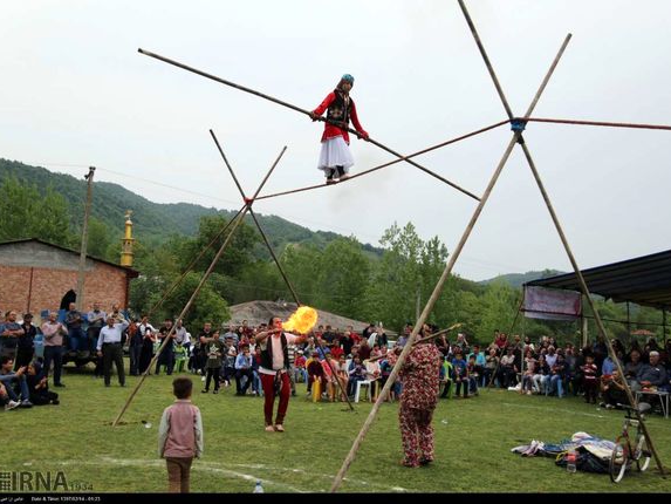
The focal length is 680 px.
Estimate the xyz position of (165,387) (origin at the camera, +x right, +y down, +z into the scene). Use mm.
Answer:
(-3892, 3101, 15583)

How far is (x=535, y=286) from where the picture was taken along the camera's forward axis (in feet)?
62.8

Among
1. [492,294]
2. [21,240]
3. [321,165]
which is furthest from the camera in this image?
[492,294]

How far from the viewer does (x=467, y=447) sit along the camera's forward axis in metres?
9.14

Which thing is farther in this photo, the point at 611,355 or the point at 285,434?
the point at 285,434

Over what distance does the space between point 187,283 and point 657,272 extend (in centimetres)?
3924

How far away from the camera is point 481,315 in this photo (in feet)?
226

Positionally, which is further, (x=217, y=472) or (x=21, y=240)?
(x=21, y=240)

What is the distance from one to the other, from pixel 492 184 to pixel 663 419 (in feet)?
30.6

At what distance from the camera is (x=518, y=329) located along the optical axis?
7113 centimetres

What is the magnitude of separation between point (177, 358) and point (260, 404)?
27.0ft

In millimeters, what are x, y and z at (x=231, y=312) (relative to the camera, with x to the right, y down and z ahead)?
(-6791, 3931, 44248)

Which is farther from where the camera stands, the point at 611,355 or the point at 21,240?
the point at 21,240

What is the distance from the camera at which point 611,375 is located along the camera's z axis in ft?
51.3

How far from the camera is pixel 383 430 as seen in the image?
409 inches

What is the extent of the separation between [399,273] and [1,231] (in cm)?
3322

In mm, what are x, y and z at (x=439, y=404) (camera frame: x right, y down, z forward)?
(2314, 3393, 15010)

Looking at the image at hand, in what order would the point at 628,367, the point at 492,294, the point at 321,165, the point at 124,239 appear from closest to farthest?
the point at 321,165 → the point at 628,367 → the point at 124,239 → the point at 492,294

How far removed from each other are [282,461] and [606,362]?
11.5 metres

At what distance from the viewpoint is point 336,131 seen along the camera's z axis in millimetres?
9243

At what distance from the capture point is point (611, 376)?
15.4m

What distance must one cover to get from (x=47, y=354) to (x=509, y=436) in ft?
30.6

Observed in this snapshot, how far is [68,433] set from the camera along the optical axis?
8.94m
